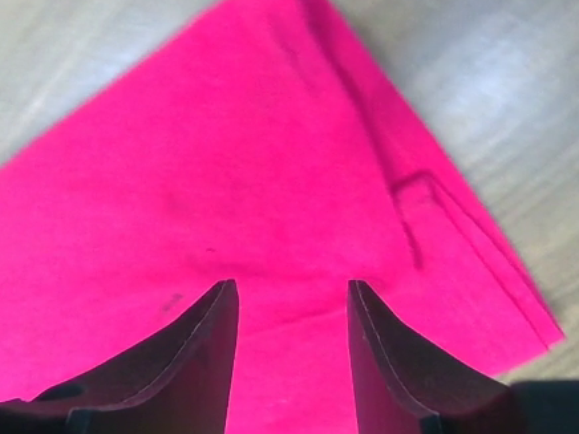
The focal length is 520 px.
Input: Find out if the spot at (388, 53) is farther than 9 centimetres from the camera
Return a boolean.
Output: true
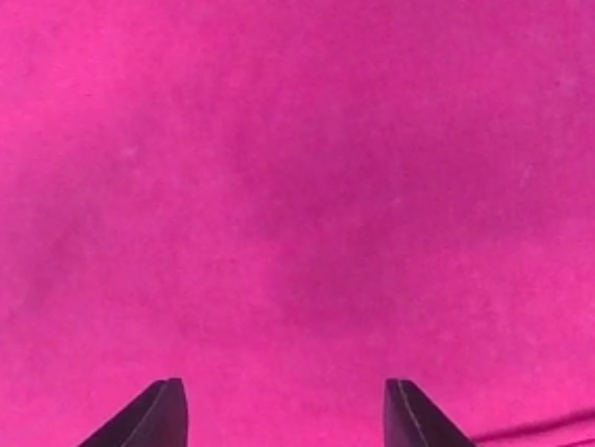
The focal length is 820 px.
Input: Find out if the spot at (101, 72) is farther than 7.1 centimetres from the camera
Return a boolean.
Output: true
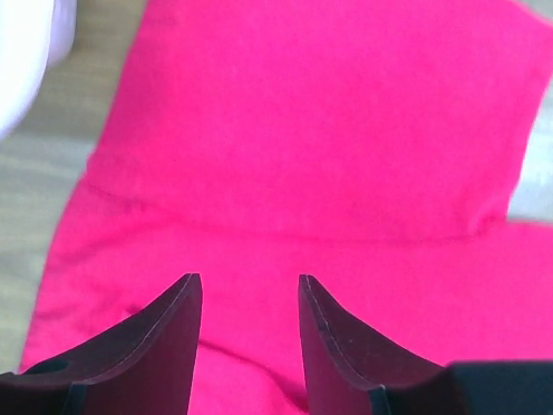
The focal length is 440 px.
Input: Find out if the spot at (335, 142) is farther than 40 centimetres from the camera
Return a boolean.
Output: false
